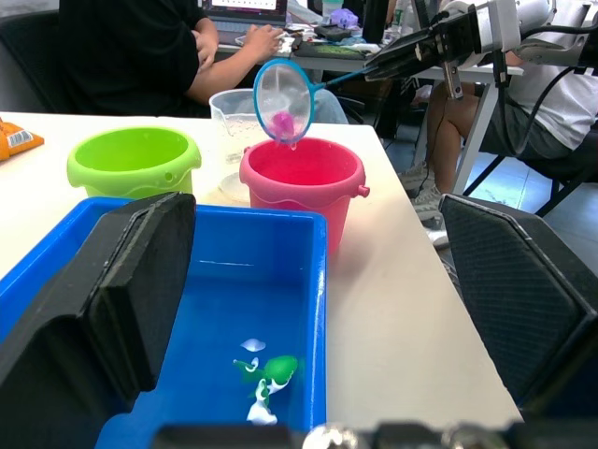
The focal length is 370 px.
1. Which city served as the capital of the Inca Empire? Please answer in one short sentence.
The capital of the Inca Empire was Cusco.
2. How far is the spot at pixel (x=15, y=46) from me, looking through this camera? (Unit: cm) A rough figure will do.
85 centimetres
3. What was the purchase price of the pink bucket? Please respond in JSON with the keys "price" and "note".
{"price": null, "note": "The purchase price cannot be determined from the photo."}
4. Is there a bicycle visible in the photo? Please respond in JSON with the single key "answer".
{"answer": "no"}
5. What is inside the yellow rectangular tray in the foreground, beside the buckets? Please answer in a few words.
The tray is blue, holding small green-and-white objects.
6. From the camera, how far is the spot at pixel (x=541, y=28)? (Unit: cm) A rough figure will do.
37 centimetres
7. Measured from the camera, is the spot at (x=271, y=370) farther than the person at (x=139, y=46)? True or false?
false
